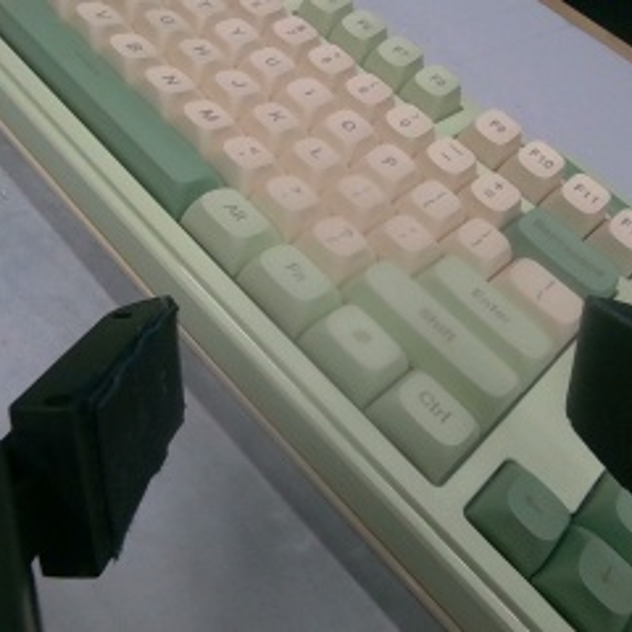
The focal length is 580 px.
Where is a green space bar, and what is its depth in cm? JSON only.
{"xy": [159, 156], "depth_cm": 15.5}
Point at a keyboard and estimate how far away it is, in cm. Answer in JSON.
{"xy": [375, 238], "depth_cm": 16.0}
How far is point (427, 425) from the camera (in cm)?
12.7
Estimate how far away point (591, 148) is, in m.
0.292
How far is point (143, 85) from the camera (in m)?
0.173
